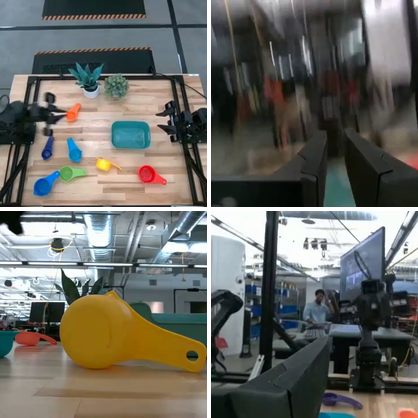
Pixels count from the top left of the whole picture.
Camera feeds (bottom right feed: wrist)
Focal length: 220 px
Q: closer to camera: point (392, 253) or point (417, 215)?
A: Point (417, 215) is nearer the lens.
Q: Guess how far point (374, 396) is from the lens.
A: Close to 0.70 meters.
Q: How far away does point (331, 262) sit from the point where this was shot?
A: Roughly 4.90 meters.
Q: For point (308, 381) and point (306, 213), whose distance to the camera is larger?
A: It would be point (306, 213).
Q: Please report the distance between the lens and point (283, 236).
A: About 4.71 meters from the camera.
